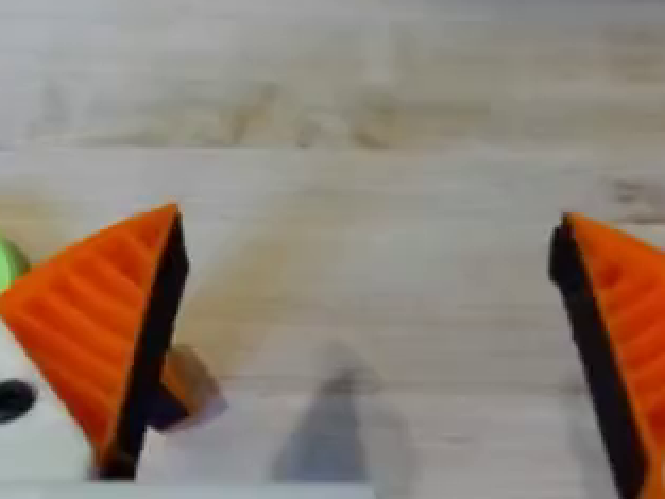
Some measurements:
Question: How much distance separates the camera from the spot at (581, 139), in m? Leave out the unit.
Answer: 0.43

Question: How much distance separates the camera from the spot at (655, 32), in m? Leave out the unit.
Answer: 0.46

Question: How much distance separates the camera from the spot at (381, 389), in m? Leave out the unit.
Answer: 0.38

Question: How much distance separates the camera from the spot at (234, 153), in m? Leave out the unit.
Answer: 0.44

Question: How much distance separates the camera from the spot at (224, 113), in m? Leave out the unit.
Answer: 0.45

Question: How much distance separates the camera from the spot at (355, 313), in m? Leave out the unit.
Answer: 0.40

